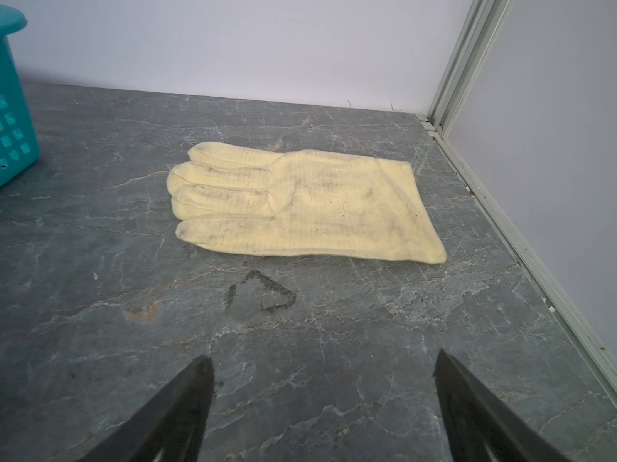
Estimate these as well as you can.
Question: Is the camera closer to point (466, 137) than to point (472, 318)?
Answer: No

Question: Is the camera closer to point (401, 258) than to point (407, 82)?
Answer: Yes

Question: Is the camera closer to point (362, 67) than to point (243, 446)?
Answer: No

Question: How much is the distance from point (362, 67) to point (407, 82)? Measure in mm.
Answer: Approximately 83 millimetres

